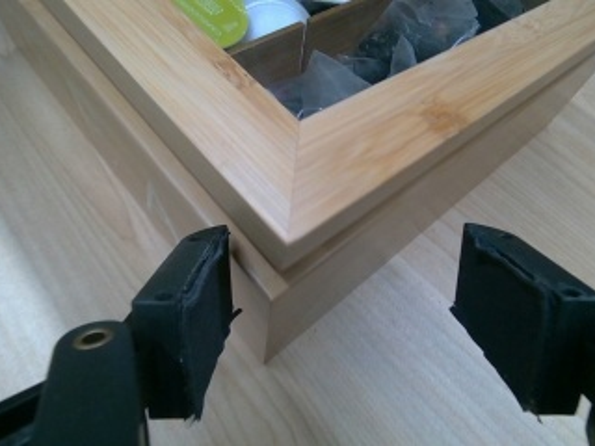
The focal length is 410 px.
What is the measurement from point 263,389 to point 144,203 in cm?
9.3

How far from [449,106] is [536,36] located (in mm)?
74

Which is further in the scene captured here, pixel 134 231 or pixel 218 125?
pixel 134 231

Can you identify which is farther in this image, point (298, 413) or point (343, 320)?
point (343, 320)

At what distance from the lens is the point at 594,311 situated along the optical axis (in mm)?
64

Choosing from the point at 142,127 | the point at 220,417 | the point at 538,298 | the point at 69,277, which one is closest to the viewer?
the point at 538,298

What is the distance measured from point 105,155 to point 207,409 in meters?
0.124

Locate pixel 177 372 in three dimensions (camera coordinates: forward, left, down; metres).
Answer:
(0.067, 0.020, 0.025)

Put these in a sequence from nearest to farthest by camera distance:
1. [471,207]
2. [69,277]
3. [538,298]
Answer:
[538,298] < [69,277] < [471,207]

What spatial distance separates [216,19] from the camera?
162 millimetres

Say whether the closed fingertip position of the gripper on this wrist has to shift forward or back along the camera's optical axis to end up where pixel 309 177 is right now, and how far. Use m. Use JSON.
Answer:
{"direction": "back", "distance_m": 0.031}

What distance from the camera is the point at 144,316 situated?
0.064 m

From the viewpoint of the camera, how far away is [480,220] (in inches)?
8.17

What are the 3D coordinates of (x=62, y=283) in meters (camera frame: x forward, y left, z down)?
(0.169, 0.097, 0.025)

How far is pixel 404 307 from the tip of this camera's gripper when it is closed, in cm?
8.2

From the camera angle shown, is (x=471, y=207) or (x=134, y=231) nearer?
(x=134, y=231)

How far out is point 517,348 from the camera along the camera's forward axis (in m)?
0.074

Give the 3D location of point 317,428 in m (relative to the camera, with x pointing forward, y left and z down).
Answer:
(0.151, -0.007, 0.077)

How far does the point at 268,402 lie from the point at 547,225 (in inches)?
6.65

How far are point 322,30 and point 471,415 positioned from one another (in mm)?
166

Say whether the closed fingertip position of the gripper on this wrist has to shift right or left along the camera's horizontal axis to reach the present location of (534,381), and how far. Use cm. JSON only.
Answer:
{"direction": "right", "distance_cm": 3.0}

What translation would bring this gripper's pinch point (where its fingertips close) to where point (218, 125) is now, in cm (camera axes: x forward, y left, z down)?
(-2.5, 2.9, -2.7)

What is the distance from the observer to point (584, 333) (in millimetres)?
66

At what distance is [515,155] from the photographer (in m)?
0.234

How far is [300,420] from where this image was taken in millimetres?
152

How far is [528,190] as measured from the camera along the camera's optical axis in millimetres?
222
